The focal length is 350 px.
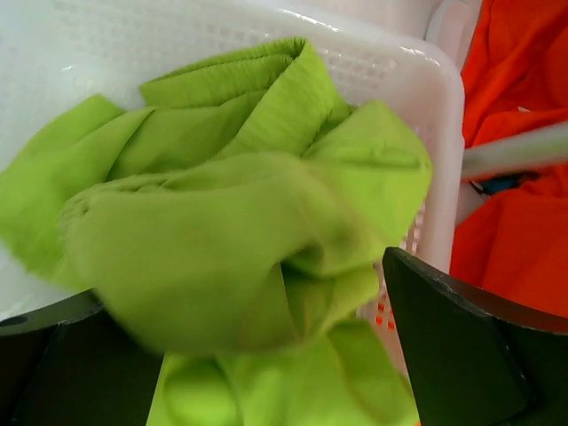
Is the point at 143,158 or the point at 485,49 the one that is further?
the point at 485,49

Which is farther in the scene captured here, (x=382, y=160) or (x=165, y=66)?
(x=165, y=66)

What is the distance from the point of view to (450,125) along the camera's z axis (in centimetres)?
25.3

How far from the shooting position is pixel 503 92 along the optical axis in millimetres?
368

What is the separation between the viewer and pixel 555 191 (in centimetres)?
30.4

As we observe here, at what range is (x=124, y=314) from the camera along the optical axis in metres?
0.095

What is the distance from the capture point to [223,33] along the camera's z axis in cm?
25.8

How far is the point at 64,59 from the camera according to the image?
0.268 m

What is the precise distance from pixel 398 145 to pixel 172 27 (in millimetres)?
185

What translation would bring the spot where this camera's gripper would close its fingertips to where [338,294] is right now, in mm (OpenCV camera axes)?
(29, 22, 23)

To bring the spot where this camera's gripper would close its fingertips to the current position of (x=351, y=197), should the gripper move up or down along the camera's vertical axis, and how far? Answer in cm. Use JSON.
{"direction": "up", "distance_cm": 2.7}

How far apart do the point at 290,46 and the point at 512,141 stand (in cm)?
16.8

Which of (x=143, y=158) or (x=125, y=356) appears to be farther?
(x=143, y=158)

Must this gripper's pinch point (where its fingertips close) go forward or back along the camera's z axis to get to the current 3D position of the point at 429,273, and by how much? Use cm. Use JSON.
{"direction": "back", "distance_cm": 4.0}

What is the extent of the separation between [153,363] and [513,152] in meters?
0.248

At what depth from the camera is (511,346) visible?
6.6cm

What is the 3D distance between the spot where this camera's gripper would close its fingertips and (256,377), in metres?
0.075

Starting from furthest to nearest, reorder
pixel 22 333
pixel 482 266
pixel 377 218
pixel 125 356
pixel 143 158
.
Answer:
pixel 482 266 > pixel 143 158 > pixel 377 218 > pixel 125 356 > pixel 22 333

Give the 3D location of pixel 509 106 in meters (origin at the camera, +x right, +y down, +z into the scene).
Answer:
(0.238, -0.113, 0.360)

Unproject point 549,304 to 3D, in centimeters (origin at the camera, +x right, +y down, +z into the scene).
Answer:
(19.4, 6.7, 24.9)

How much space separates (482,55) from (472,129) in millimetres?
90

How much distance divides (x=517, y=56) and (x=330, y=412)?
1.266ft

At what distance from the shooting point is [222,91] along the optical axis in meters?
0.262

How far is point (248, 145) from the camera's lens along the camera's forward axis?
0.224 meters

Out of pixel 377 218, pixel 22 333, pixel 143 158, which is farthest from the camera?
pixel 143 158

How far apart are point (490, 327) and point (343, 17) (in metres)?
0.241

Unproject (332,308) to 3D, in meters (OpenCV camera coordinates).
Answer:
(0.024, 0.046, 0.169)
